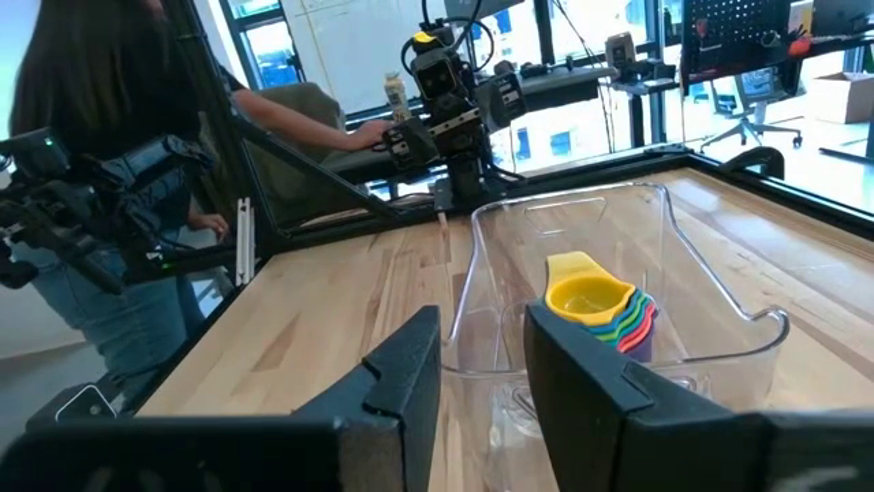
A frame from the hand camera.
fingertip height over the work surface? ~186 millimetres
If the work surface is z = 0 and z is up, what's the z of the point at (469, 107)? ~179 millimetres
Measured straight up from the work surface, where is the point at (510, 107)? ~170 millimetres
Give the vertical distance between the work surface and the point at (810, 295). ~0 millimetres
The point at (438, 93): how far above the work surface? ~204 millimetres
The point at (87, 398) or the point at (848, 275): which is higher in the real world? the point at (87, 398)
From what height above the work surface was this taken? ~248 millimetres
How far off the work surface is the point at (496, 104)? ~179 millimetres
